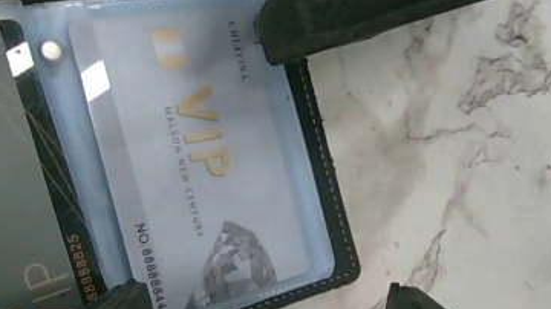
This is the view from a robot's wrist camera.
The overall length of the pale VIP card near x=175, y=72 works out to 90 mm.
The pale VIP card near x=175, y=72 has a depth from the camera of 173 mm.
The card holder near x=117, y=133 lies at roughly 164 mm from the camera.
